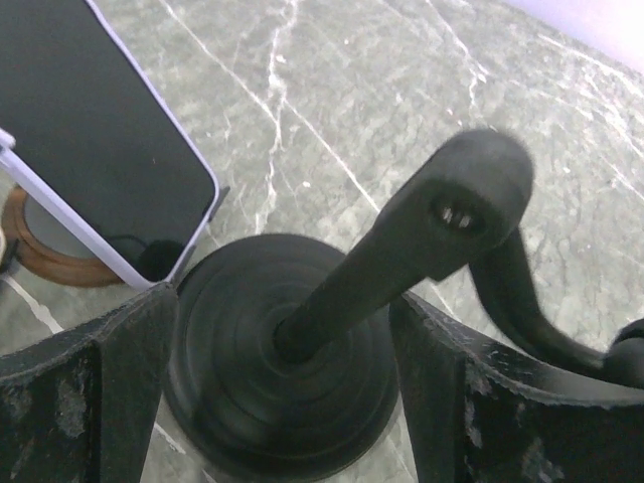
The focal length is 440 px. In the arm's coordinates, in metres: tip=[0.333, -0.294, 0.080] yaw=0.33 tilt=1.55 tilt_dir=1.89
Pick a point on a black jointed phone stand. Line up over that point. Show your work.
Black jointed phone stand: at (282, 387)
Spot straight below the gripper: (264, 359)
Gap right in the picture ~ 0.009 m
Gap up in the picture ~ -0.011 m
Picture right, in the arm's axes = (cos(yaw), sin(yaw)) = (cos(0.33), sin(0.33)) = (0.946, 0.324)
Picture up, in the arm's axes = (-sin(yaw), cos(yaw)) = (-0.324, 0.946)
Move = gap right * picture right + gap up * picture up = 0.009 * (0.946, 0.324) + (-0.011) * (-0.324, 0.946) = (0.012, -0.007) m
New position = tip + move = (0.333, -0.294) + (0.012, -0.007) = (0.345, -0.301) m
Length of the move = sqrt(0.012**2 + (-0.007)**2) = 0.014 m
Lined up before the move (within 0.02 m)? 0.014 < 0.02, so yes
